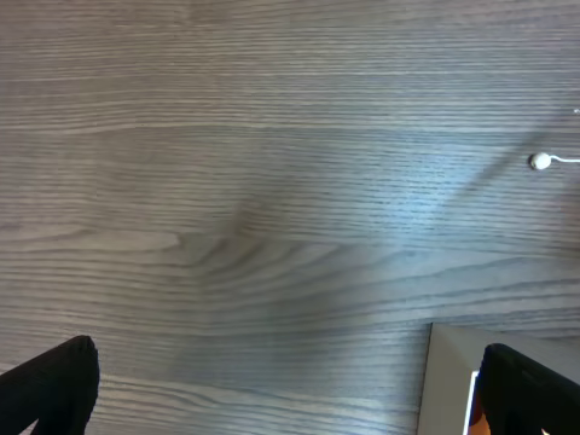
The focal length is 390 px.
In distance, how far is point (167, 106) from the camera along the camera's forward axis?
32.3 centimetres

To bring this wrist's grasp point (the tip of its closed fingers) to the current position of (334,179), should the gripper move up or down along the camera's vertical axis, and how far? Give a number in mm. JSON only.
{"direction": "up", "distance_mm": 64}

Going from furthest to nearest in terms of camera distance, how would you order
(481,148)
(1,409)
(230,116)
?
1. (230,116)
2. (481,148)
3. (1,409)

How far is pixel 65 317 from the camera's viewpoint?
334 mm

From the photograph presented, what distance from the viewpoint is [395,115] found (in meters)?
0.300

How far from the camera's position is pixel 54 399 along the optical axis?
0.078 metres

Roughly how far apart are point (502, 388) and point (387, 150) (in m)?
0.235

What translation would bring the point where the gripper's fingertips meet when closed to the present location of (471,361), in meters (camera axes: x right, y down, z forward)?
(0.103, 0.047, 0.124)

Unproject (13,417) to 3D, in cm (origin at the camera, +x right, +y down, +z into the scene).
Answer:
(-4.8, 3.5, 6.7)

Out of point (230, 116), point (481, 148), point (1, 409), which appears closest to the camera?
point (1, 409)

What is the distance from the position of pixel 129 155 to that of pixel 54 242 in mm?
100

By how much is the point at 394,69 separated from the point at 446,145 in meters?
0.071

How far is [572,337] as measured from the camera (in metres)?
0.286

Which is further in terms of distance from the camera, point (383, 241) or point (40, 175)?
point (40, 175)

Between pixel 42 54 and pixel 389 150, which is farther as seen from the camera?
pixel 42 54

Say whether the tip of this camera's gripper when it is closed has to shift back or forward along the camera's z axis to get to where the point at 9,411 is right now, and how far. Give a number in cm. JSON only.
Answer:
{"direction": "back", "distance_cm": 2.9}

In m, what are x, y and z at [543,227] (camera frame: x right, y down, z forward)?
(0.188, 0.008, 0.288)

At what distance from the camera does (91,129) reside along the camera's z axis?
1.086ft

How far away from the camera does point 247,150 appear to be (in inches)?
12.39

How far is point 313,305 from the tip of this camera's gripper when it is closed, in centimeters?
21.7

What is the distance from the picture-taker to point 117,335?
32.8 cm

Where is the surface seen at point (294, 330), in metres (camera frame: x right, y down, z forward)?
(0.003, 0.090, 0.311)

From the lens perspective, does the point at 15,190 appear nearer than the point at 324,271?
No

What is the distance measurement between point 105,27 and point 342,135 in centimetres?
22.0

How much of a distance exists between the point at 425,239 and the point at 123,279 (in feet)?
0.810

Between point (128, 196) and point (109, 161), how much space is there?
0.112 feet

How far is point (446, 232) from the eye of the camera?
0.972 feet
